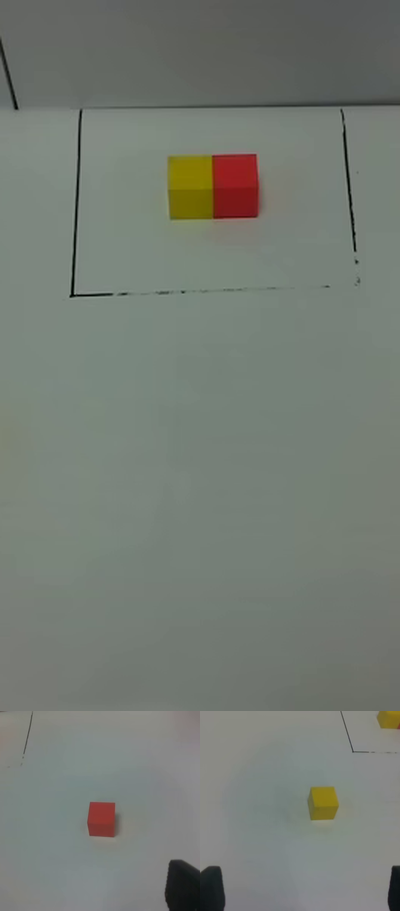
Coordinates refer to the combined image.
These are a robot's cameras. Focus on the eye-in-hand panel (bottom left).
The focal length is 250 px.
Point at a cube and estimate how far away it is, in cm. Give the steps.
Position in the image: (101, 818)
Endpoints: (100, 836), (101, 802)
Size in pixels = √((101 - 100)² + (836 - 802)²) = 34 px
Physical size ≈ 5.4 cm
Depth = focal length · physical size / size in pixels = 250 · 5.4 / 34 = 39.7 cm
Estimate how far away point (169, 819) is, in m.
0.391
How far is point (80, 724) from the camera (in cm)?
59.3
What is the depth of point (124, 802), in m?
0.428
